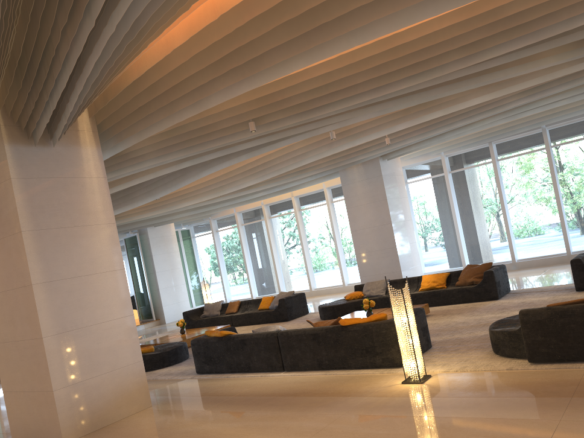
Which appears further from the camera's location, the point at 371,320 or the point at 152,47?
the point at 371,320

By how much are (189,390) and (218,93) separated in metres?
4.19

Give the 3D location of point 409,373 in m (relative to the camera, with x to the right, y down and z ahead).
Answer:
(1.32, 1.73, 5.86)

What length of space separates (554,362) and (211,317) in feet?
35.9

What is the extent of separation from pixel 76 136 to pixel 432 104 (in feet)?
18.9

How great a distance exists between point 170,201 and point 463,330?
31.9 feet

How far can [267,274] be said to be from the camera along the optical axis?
19.7 metres

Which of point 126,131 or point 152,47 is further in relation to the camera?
point 126,131

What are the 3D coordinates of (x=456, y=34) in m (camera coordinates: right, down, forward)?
(1.91, -2.14, 6.25)

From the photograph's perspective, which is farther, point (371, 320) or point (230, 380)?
point (230, 380)

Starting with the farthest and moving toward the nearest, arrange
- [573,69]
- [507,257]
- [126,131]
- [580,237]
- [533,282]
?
[507,257]
[580,237]
[533,282]
[573,69]
[126,131]

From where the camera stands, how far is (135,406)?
694cm

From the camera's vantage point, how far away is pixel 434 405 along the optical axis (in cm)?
486

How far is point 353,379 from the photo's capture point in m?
6.35

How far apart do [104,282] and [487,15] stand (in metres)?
5.64

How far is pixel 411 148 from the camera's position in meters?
12.9

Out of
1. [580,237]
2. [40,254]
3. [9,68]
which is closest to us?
[9,68]

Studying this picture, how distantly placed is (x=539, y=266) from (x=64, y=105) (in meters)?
12.2

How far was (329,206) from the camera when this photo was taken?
17.6 metres

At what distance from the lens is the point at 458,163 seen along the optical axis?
49.7 ft

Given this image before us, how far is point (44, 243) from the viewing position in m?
6.47

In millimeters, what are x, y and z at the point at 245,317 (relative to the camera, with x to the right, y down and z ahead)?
(-1182, 2530, 13671)

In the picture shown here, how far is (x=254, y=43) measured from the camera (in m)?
5.50
